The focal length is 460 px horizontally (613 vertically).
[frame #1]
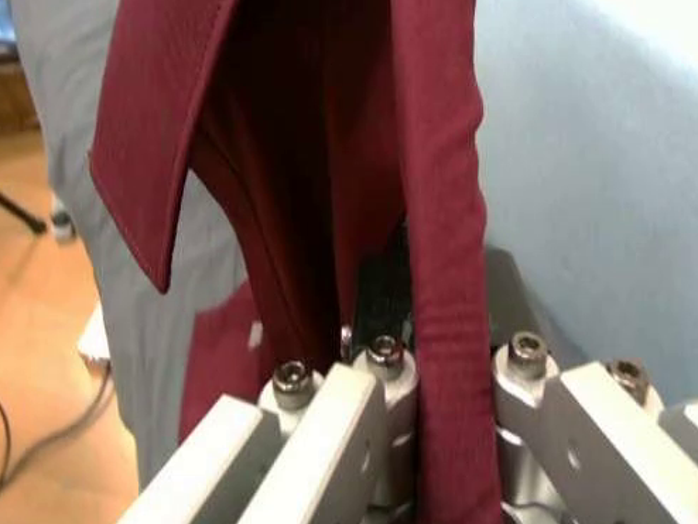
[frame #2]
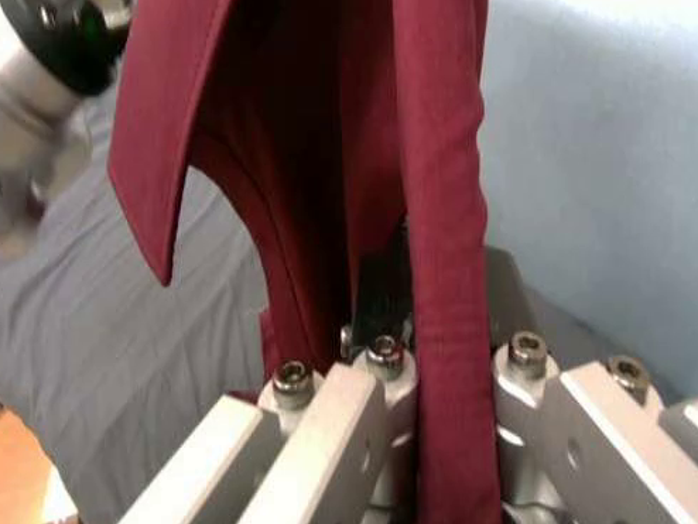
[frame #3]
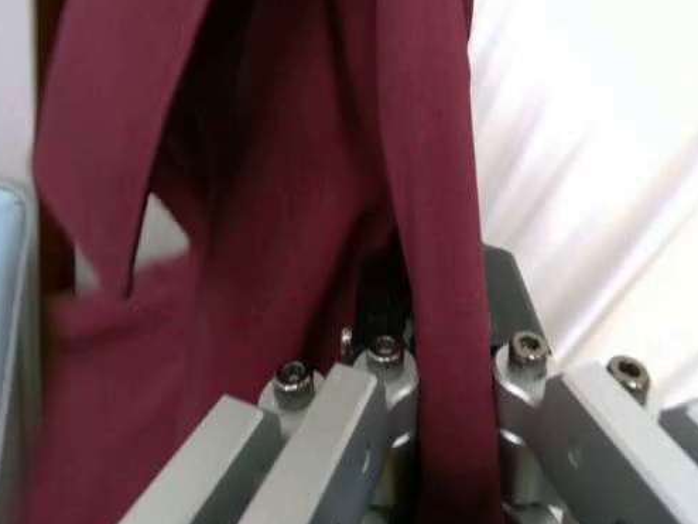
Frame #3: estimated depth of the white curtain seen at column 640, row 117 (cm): 39.3
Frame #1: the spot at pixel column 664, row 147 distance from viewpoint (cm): 51.4
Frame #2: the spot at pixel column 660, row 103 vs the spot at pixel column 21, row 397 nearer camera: spot at pixel column 660, row 103
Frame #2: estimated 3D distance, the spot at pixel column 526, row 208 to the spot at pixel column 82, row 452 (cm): 68.8
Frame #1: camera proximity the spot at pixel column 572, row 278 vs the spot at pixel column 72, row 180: spot at pixel column 572, row 278
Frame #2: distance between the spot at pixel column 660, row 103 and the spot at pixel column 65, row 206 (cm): 95.1
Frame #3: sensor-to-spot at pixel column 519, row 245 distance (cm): 45.9
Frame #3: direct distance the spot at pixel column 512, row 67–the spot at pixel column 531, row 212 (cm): 11.4
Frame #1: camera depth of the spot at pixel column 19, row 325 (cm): 119.7
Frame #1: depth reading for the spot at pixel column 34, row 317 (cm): 120.3
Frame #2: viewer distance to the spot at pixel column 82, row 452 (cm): 66.6
